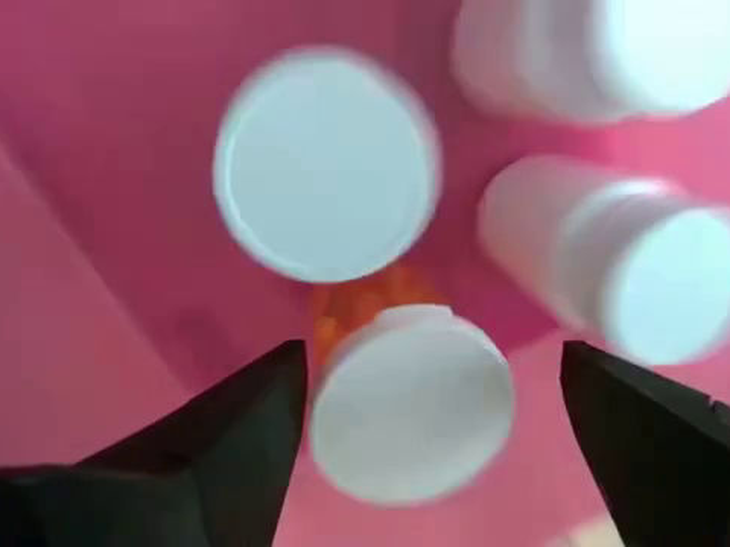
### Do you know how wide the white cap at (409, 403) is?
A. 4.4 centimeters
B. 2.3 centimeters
A

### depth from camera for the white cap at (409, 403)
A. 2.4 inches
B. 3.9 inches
B

